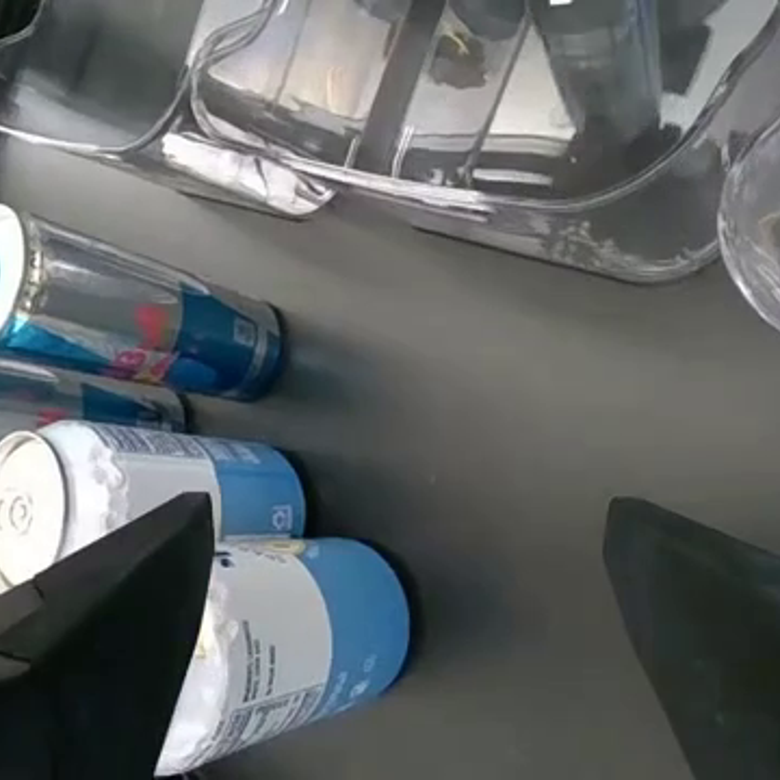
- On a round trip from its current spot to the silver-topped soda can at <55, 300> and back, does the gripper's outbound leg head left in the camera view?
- yes
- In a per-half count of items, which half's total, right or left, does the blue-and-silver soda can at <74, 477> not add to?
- right
